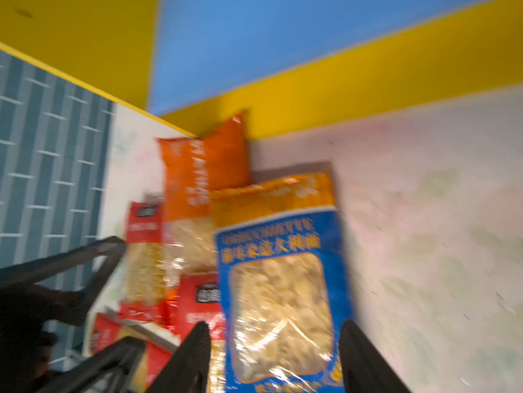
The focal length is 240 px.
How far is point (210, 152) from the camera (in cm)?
36.7
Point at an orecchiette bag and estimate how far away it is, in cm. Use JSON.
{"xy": [282, 271], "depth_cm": 28.7}
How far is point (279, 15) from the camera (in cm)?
23.9
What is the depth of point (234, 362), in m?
0.29
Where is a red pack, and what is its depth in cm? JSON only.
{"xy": [143, 302], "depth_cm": 43.0}
